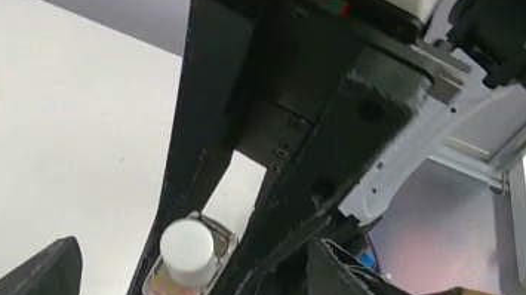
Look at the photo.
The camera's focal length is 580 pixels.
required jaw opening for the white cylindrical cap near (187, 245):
1.7 centimetres
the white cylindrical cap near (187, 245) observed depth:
18.5 centimetres
